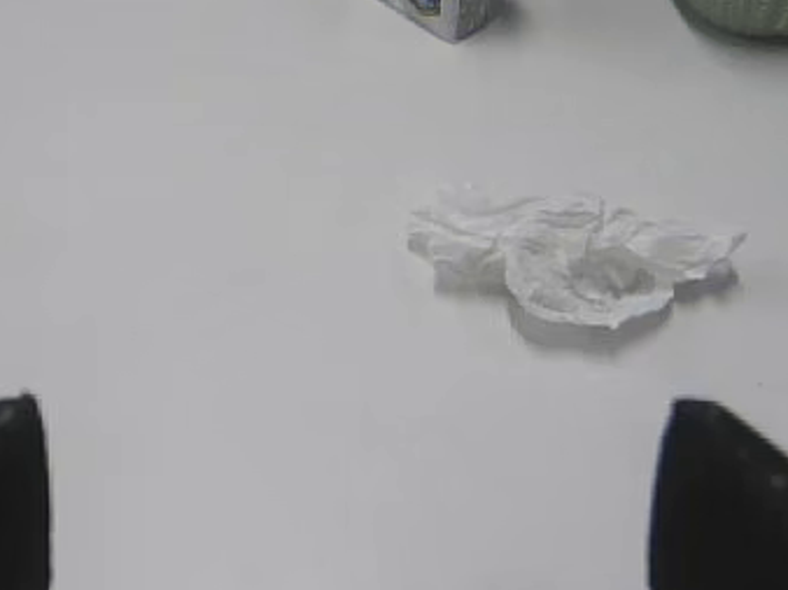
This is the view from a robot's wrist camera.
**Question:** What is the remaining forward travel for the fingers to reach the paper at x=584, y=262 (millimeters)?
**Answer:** 287

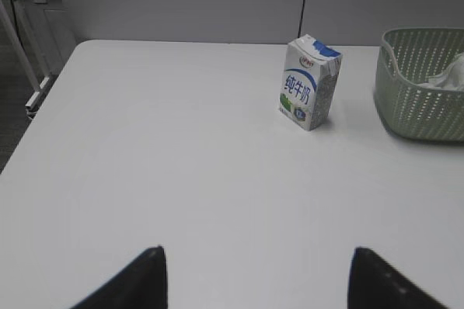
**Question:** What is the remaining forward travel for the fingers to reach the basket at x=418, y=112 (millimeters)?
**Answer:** 373

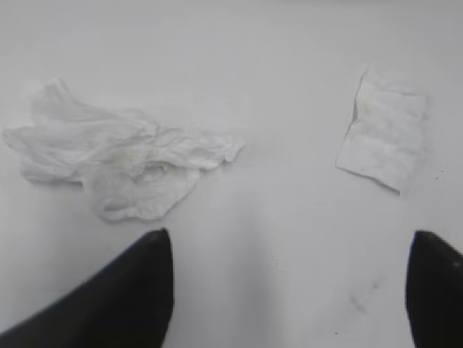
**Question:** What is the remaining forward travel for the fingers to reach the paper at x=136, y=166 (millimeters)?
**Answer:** 132

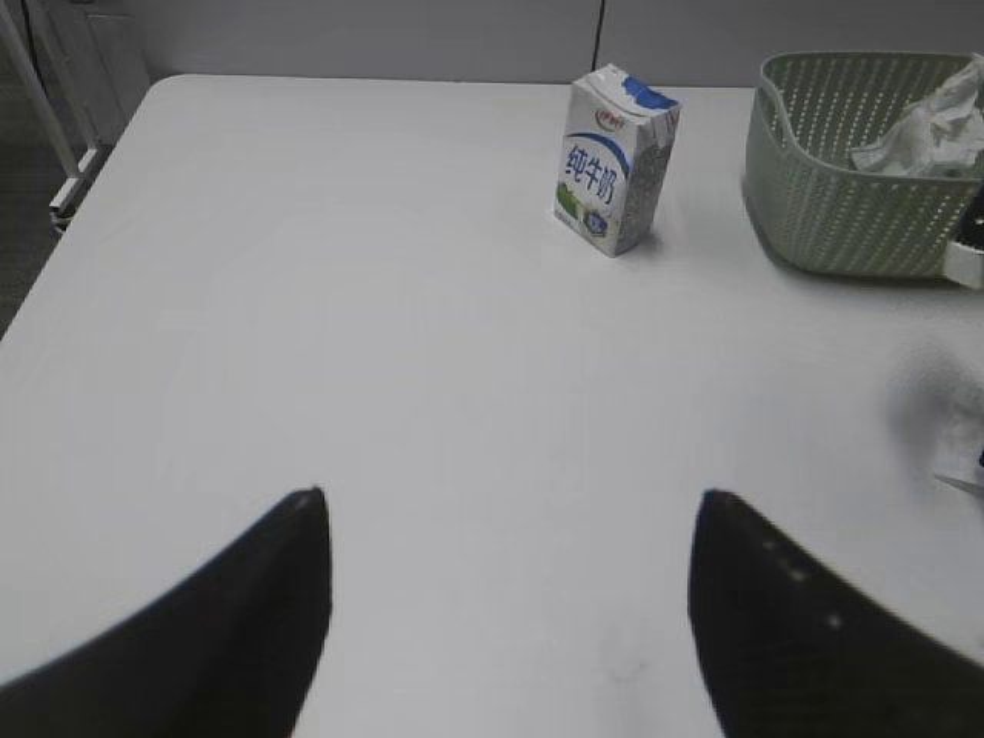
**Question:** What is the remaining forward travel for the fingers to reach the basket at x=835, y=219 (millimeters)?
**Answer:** 370

